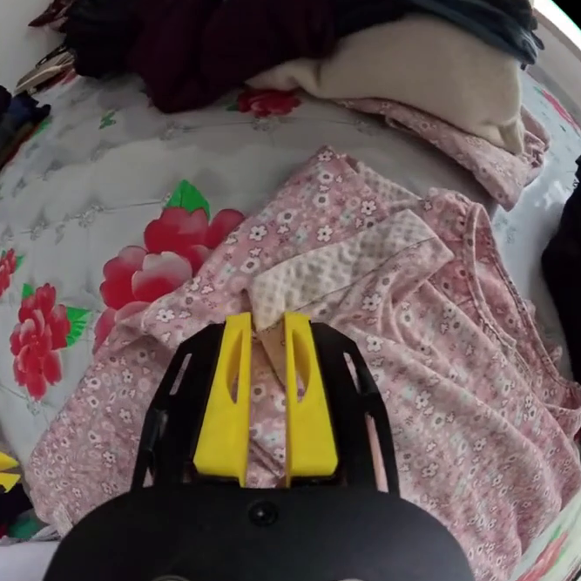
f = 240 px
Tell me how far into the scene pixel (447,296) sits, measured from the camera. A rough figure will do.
183 millimeters.
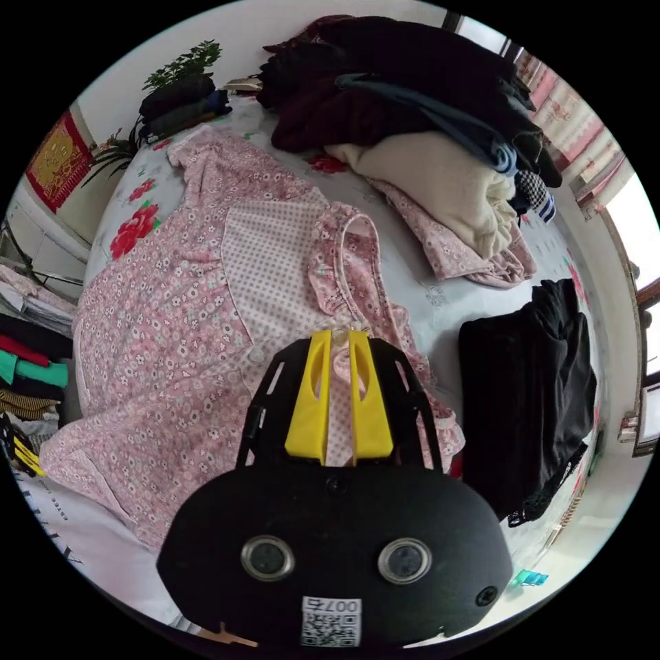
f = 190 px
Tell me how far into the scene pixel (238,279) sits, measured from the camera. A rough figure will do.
215 millimeters.
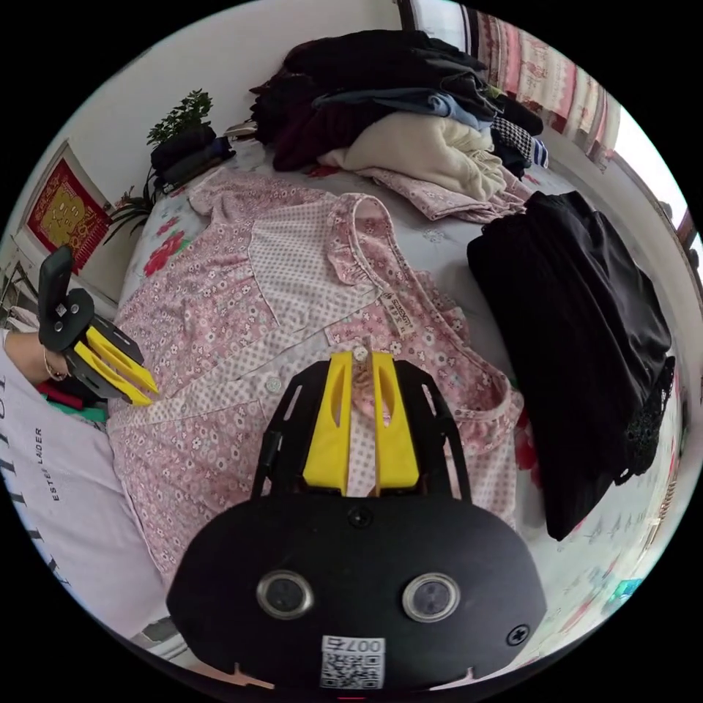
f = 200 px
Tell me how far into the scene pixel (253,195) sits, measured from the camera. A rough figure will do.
324 millimeters.
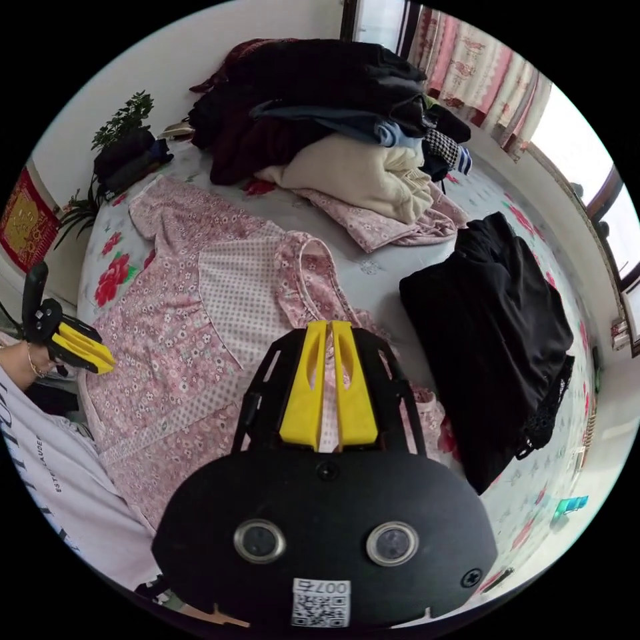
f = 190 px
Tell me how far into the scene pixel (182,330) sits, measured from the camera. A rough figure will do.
226 millimeters.
